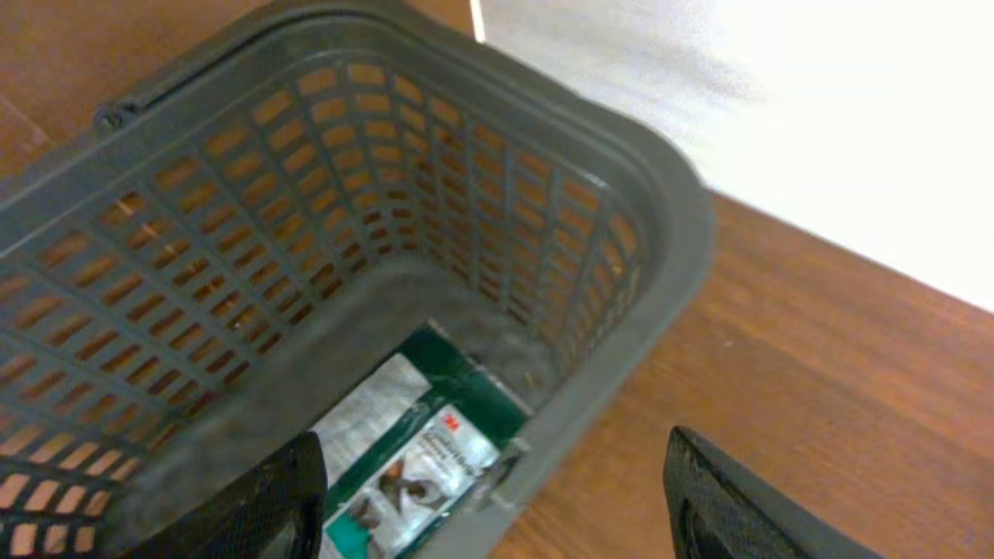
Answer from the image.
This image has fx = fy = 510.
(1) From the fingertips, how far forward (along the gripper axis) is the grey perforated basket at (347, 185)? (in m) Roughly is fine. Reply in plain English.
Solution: The approach depth from the fingertips to the grey perforated basket at (347, 185) is about 0.33 metres.
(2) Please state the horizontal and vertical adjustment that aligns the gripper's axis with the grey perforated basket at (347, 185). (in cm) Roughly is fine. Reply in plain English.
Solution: Aligning the claw with the grey perforated basket at (347, 185) in the gripper's frame takes 12 centimetres to the left and 4 centimetres down.
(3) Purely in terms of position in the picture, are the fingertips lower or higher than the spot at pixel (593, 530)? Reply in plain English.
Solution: The fingertips are higher in the picture.
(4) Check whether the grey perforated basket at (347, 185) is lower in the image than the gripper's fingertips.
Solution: No.
